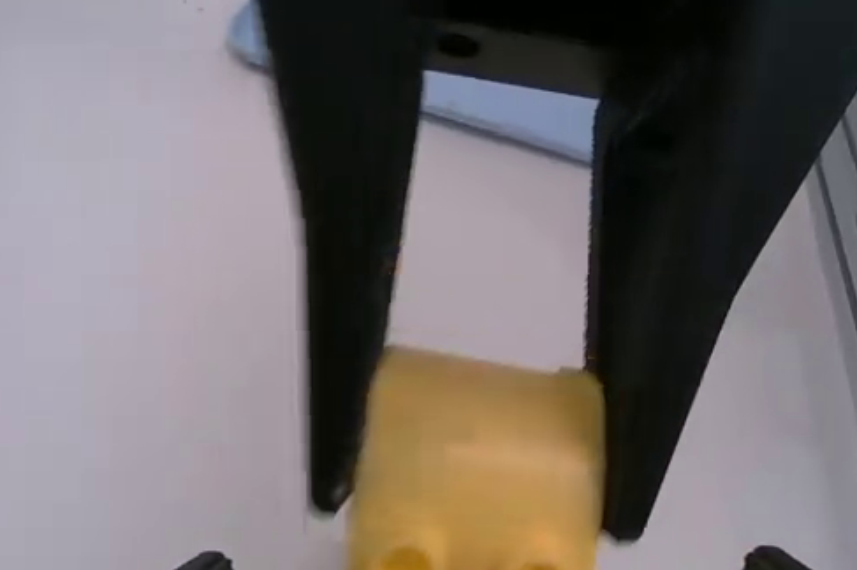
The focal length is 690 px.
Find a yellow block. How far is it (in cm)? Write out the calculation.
Pixel: (477, 484)
Opposite edges: (351, 532), (594, 560)
Apparent size = sqrt((594 - 351)**2 + (560 - 532)**2) = 245 px
Real size ~ 3.1 cm
Distance = focal length * real size / apparent size = 690 * 3.1 / 245 = 8.7 cm
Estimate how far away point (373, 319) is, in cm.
7.9
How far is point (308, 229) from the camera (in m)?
0.073
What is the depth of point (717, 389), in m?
0.414
